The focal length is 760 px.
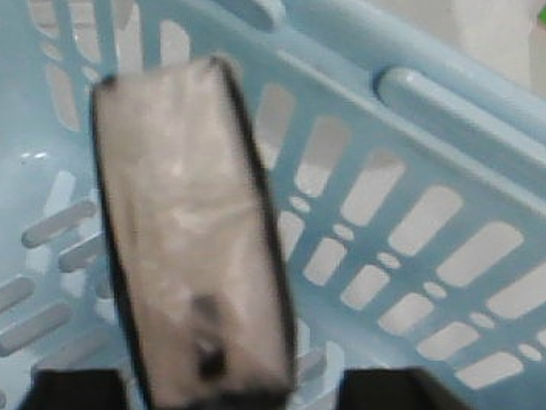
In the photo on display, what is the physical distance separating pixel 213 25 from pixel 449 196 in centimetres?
8.7

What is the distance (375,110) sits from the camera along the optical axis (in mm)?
211

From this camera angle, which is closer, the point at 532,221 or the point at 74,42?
the point at 532,221

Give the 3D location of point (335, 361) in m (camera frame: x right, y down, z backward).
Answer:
(0.029, 0.072, -0.351)

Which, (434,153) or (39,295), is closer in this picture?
(434,153)

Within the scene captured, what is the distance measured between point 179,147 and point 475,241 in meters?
0.135

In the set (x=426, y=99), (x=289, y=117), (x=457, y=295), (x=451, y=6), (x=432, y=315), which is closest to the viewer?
(x=426, y=99)

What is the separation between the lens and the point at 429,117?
0.203 m

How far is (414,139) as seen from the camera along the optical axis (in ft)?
0.689

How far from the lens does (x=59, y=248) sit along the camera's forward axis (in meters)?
0.352

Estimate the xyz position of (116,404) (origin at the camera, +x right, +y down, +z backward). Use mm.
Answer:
(-23, 29, -110)

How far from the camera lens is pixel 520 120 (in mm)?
194

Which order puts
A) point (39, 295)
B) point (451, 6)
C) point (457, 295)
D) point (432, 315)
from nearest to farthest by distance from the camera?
1. point (457, 295)
2. point (432, 315)
3. point (39, 295)
4. point (451, 6)

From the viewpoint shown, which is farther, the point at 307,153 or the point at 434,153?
the point at 307,153

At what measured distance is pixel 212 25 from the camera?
21.9cm

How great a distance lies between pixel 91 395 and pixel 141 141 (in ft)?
0.155

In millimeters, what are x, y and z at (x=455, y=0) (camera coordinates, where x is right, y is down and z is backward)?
(98, -110, -425)

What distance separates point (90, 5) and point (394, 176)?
0.113 meters

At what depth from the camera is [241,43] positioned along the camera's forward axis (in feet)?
0.714

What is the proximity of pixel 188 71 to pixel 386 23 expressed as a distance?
78mm

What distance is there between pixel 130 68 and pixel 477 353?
169 mm

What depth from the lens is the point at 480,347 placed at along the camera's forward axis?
0.959ft

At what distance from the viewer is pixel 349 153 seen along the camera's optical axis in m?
0.231
